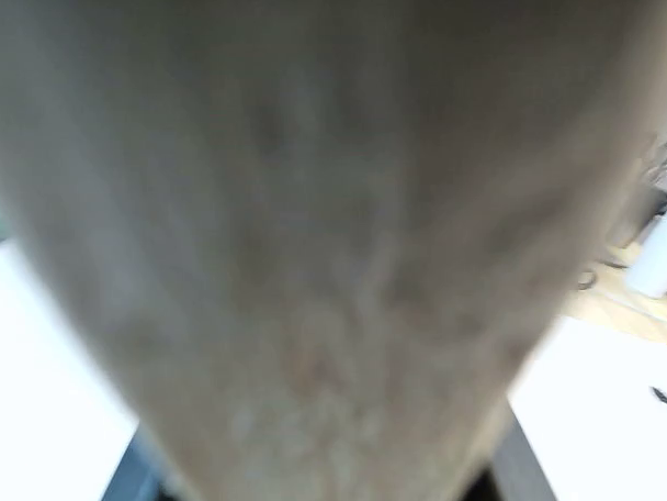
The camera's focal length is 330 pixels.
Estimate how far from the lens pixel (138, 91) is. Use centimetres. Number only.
3.7
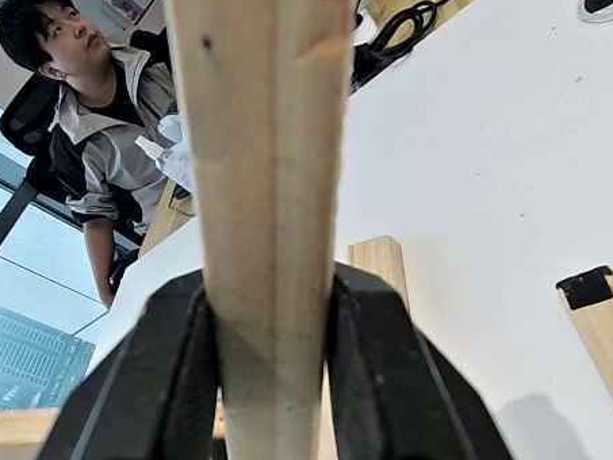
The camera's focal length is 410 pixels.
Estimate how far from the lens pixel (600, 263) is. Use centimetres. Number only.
21.5
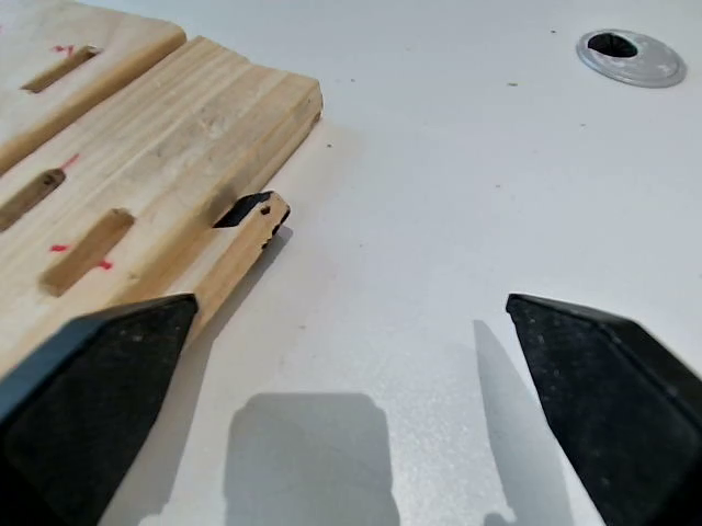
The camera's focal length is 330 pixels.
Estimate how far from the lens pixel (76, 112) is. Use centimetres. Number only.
13.4
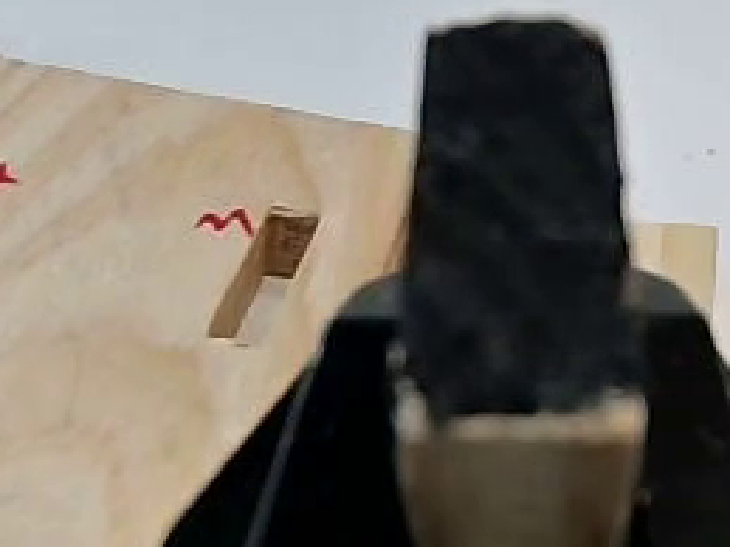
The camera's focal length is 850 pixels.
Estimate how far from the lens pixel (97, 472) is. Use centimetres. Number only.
17.0
